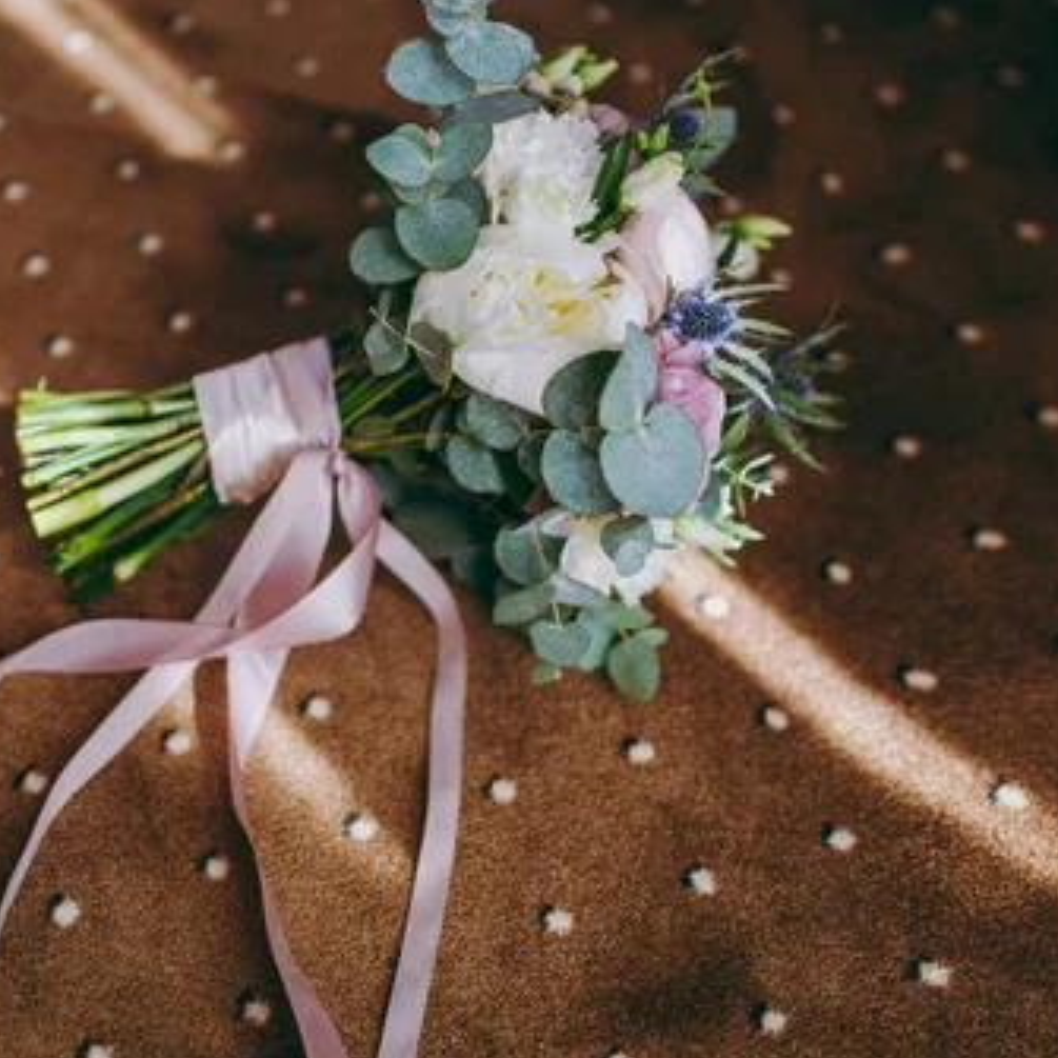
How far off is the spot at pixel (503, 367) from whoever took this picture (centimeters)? 74.6
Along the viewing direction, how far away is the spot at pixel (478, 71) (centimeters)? 76.3
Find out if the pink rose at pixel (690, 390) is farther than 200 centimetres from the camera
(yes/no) No
